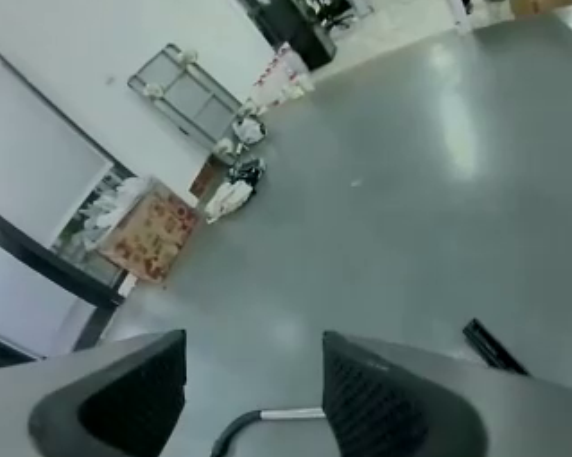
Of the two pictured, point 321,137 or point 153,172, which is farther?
point 153,172

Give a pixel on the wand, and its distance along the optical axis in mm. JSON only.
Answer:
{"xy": [291, 416], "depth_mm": 761}

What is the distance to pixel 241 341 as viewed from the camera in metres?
1.069

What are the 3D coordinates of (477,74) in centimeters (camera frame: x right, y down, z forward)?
(101.0, -76.2, 114.2)

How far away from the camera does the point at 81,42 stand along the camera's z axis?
1376 mm

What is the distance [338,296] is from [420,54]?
67.26 inches

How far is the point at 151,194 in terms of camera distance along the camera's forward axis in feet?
5.558

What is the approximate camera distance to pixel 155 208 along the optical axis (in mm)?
1708

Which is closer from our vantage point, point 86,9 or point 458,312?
point 458,312

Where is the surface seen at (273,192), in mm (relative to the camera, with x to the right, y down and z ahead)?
(-73, -211, 1599)

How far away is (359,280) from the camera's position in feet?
3.107

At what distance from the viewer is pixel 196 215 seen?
77.72 inches

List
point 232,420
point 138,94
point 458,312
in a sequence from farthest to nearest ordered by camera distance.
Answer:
1. point 138,94
2. point 232,420
3. point 458,312

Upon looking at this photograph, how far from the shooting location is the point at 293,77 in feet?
9.559

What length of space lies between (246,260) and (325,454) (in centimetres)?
90.7

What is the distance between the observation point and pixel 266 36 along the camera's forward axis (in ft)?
10.076

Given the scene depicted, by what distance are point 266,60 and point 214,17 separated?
2.620ft

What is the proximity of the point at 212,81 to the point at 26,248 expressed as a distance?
6.530 ft
